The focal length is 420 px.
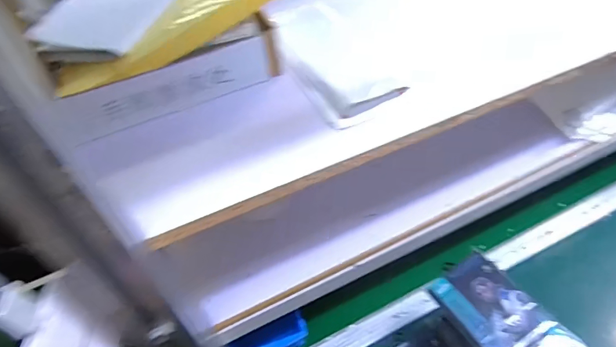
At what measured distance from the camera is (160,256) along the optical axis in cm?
48.5

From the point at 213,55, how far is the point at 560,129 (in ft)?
1.924

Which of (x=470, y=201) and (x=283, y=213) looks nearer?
(x=283, y=213)

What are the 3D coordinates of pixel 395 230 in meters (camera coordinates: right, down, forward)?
(0.130, 0.084, 0.616)

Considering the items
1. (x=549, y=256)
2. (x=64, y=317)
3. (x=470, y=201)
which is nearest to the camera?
(x=64, y=317)

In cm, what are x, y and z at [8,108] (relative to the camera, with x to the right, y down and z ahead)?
(-12.5, -2.7, 17.9)

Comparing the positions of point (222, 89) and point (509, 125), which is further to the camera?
point (509, 125)

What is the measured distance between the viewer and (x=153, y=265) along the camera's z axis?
0.480 metres

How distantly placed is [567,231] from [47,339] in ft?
2.979

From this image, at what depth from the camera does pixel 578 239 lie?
0.863 m

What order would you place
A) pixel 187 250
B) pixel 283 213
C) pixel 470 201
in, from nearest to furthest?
1. pixel 187 250
2. pixel 283 213
3. pixel 470 201

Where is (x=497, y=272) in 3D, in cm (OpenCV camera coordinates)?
(26.1, 13.5, 56.8)

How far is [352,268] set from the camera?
60.8cm

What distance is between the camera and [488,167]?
2.203 ft

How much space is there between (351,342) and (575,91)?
571 millimetres

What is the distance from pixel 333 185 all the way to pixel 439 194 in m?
0.175

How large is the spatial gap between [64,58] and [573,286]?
100.9 cm

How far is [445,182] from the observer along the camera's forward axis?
2.131 feet

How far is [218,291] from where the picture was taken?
0.553 m

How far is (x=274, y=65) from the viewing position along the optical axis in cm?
44.1

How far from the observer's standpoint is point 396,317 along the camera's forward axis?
0.763 m

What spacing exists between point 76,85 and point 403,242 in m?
0.459

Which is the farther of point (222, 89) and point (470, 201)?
point (470, 201)
